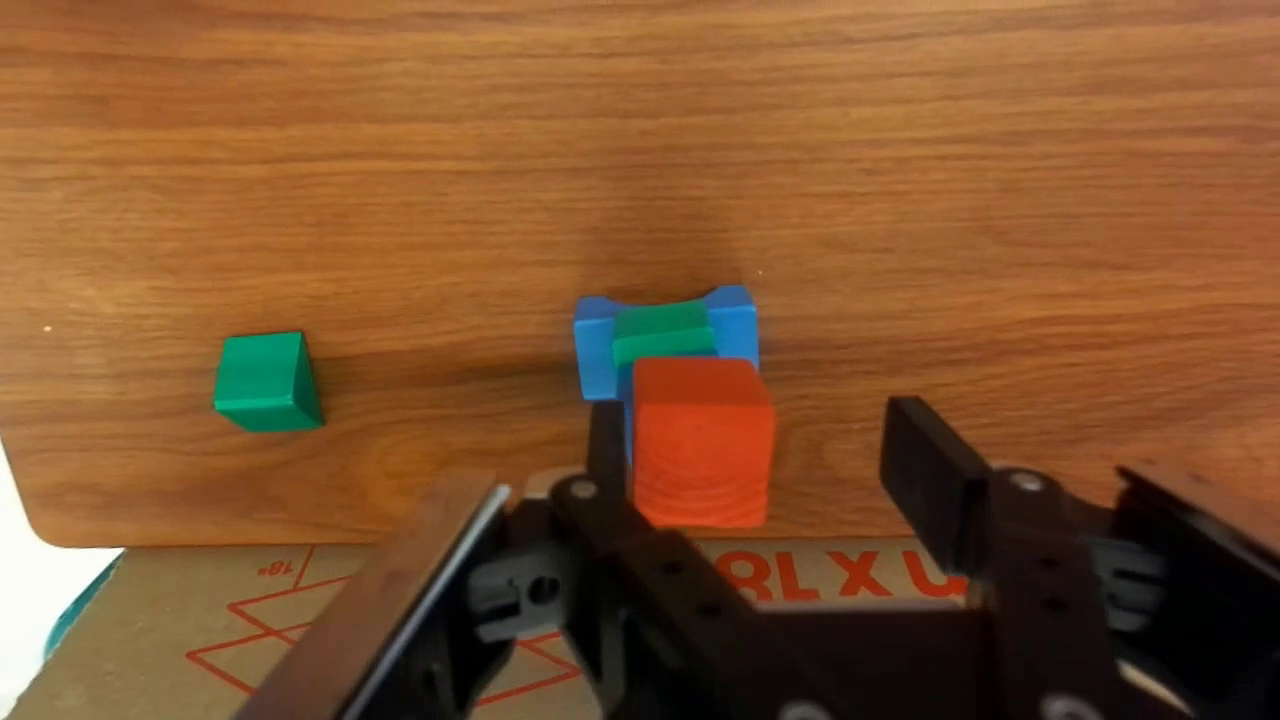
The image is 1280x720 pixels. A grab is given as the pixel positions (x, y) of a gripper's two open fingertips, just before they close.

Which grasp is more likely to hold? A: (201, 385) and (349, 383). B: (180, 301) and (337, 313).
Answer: A

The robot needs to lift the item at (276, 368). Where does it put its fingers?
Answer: [[208, 388], [343, 383]]

